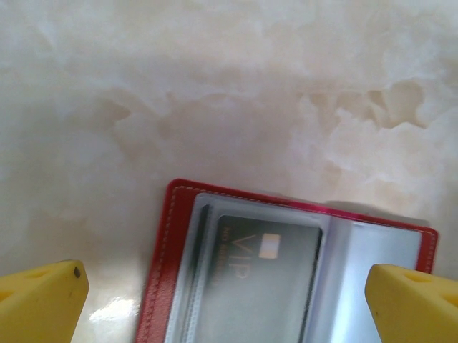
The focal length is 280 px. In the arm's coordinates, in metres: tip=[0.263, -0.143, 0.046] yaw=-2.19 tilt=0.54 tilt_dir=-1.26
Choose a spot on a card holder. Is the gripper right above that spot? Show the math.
Card holder: pixel (171, 250)
Going straight down, the gripper lands at: (201, 249)
Offset right in the image ≈ -0.013 m
Offset up in the image ≈ -0.001 m
Image right, in the arm's axes = (cos(yaw), sin(yaw)) = (cos(-2.19), sin(-2.19)) = (-0.580, -0.814)
Image up, in the arm's axes = (-sin(yaw), cos(yaw)) = (0.814, -0.580)
Move = offset right × image right + offset up × image up = -0.013 × (-0.580, -0.814) + (-0.001) × (0.814, -0.580) = (0.007, 0.011) m
Target = tip + move = (0.263, -0.143) + (0.007, 0.011) = (0.270, -0.132) m
Length of the move = √(0.007² + 0.011²) = 0.013 m
Lined up (within 0.02 m)? 0.013 < 0.02, so yes
